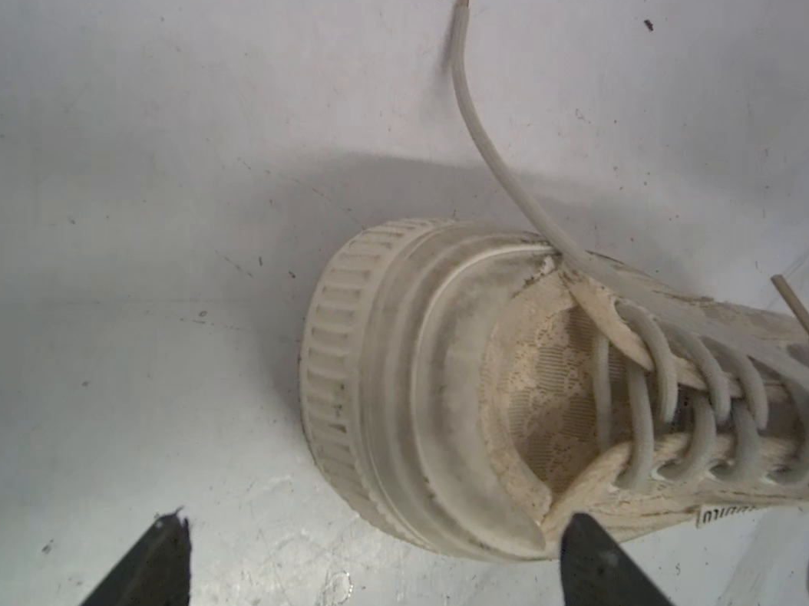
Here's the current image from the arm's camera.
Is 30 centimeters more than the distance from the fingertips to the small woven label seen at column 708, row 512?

yes

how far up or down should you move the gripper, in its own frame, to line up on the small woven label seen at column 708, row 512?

6.2 centimeters down

